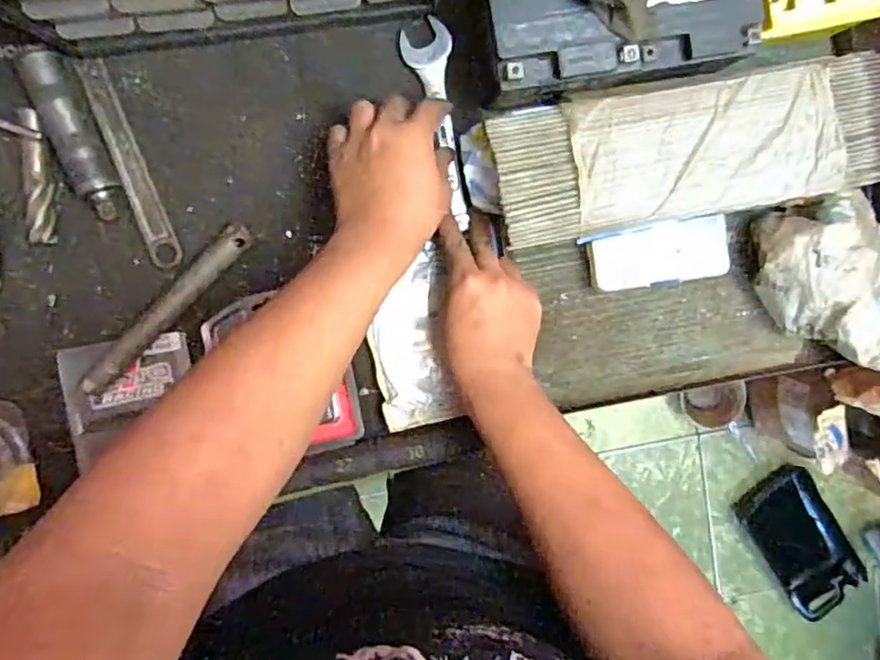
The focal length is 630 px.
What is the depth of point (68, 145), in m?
0.479
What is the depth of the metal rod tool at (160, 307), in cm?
52.2
